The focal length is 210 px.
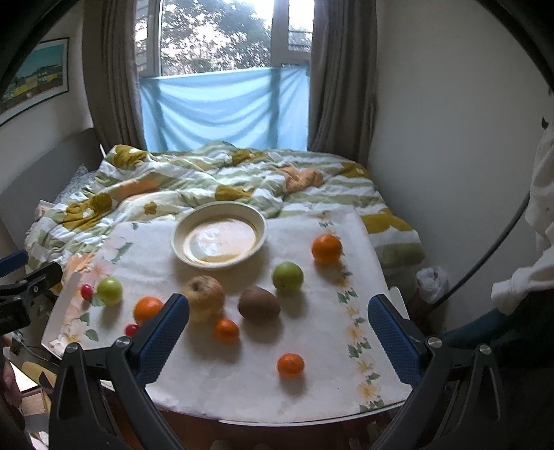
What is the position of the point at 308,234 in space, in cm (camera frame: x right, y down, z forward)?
(6.8, -0.4, 46.4)

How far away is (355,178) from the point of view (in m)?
1.06

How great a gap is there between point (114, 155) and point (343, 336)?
1.40 m

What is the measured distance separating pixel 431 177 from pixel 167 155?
1.57 meters

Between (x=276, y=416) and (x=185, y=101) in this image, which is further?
(x=185, y=101)

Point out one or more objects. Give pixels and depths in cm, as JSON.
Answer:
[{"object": "floral cloth", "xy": [325, 349], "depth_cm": 27.6}]

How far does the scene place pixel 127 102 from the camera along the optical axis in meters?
1.01

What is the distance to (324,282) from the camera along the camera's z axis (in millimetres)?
370

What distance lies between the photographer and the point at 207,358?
10.16 inches

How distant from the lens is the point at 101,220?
78.4cm

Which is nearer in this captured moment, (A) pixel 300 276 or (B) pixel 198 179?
(A) pixel 300 276

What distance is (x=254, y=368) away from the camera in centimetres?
25.2

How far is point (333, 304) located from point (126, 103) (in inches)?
67.89

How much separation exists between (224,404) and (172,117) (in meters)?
1.77

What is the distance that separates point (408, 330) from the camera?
0.241 feet

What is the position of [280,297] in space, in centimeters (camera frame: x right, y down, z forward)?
(0.6, 10.1, 34.4)

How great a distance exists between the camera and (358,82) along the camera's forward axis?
1079 mm

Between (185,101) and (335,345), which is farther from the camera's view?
(185,101)
